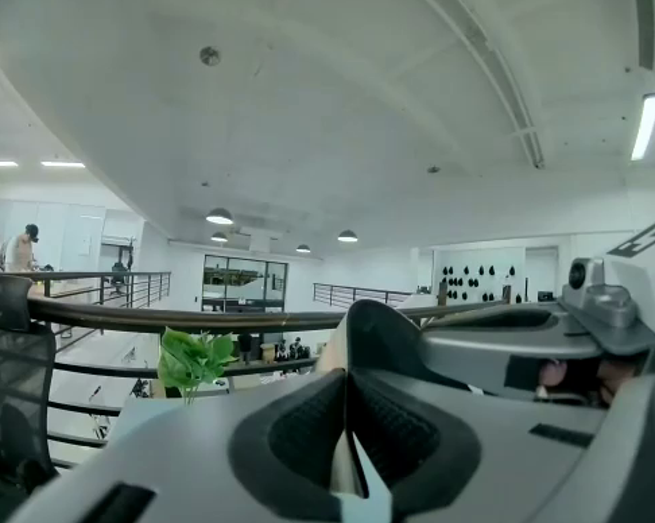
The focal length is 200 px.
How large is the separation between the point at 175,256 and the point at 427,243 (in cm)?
700.1

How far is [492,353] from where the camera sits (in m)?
0.078

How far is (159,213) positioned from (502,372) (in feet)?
17.732

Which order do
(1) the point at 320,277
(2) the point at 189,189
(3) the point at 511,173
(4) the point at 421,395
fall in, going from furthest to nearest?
(1) the point at 320,277 → (2) the point at 189,189 → (3) the point at 511,173 → (4) the point at 421,395

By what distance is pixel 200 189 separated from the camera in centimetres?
412.3

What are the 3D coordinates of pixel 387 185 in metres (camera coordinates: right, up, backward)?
(1.262, 1.639, -4.082)

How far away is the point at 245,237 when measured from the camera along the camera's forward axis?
6.350 meters

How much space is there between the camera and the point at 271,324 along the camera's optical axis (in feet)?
2.522

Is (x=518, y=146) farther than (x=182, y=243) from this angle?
No

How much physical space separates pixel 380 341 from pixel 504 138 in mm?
3913

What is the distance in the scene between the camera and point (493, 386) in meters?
0.076

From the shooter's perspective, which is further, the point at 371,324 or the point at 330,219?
the point at 330,219

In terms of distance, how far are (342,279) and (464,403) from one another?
6.843m

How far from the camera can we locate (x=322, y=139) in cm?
296.5

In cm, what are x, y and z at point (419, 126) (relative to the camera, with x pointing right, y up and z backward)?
(130.6, 199.0, -247.4)

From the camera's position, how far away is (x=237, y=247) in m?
6.583

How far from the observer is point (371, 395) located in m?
0.079

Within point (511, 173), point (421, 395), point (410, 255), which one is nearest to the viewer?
point (421, 395)

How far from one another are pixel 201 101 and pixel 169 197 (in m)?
2.633

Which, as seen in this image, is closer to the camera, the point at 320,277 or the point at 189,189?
the point at 189,189

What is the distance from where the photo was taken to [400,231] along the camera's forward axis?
4597 mm

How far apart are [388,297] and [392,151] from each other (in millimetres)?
3694

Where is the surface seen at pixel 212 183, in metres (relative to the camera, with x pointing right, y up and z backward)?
(-2.519, 1.689, -4.016)
